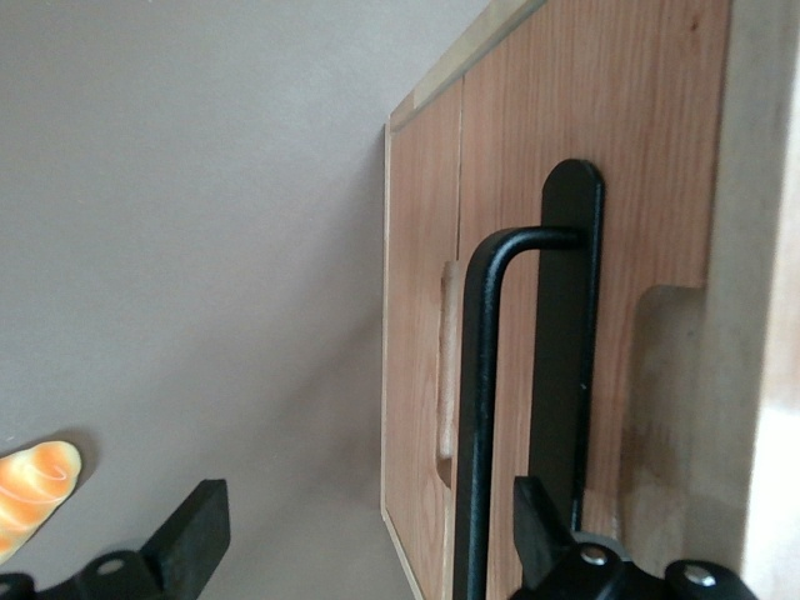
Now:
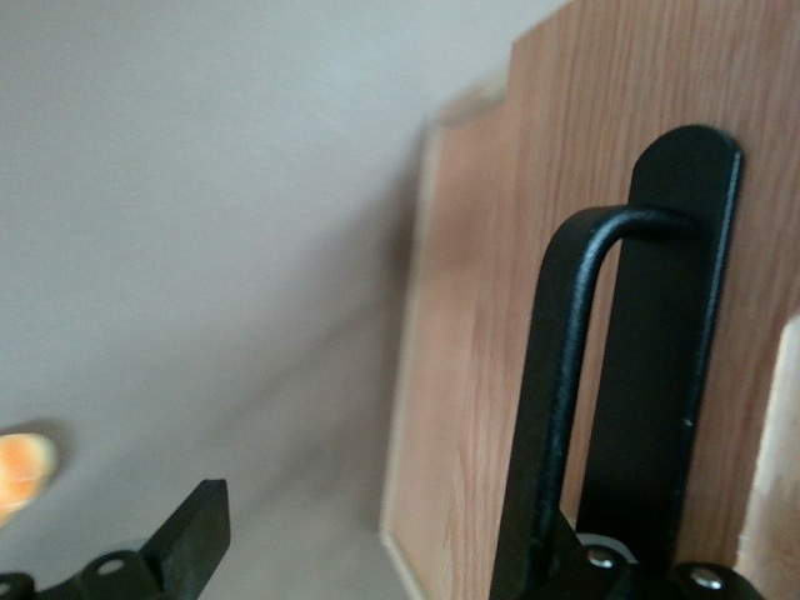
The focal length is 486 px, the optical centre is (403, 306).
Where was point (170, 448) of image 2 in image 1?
[180, 446]
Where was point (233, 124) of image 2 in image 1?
[202, 155]
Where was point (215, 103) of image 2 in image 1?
[184, 139]
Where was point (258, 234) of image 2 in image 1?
[236, 251]
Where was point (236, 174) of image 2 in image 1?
[211, 200]
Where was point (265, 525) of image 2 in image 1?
[273, 510]
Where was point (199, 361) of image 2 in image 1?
[197, 369]
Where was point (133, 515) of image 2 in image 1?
[155, 507]
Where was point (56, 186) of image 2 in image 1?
[57, 229]
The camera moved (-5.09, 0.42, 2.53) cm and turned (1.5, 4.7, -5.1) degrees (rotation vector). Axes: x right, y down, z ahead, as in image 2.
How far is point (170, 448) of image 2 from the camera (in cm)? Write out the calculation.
Same point in image 1: (180, 446)
Lens distortion: small
With the camera's turn undone = (180, 446) rotated by (-1.5, -4.7, 5.1) degrees = (115, 443)
Disparity in x = 115 - 170 = -55 px
Pixels from centre = 115 - 403 = -288 px
Depth = (focal length · move right - pixels from centre · move ahead) / disparity = (486 · (-5.09) - (-288) · 2.53) / (-55) = (-2473.74 - (-728.64)) / (-55) = -1745.1 / (-55) = 31.7 cm
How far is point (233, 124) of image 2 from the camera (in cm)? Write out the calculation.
Same point in image 1: (202, 155)
Lens distortion: small
With the camera's turn undone = (202, 155) rotated by (-1.5, -4.7, 5.1) degrees = (170, 144)
Disparity in x = 170 - 233 = -63 px
Pixels from centre = 170 - 403 = -233 px
Depth = (focal length · move right - pixels from centre · move ahead) / disparity = (486 · (-5.09) - (-233) · 2.53) / (-63) = (-2473.74 - (-589.49)) / (-63) = -1884.25 / (-63) = 29.9 cm
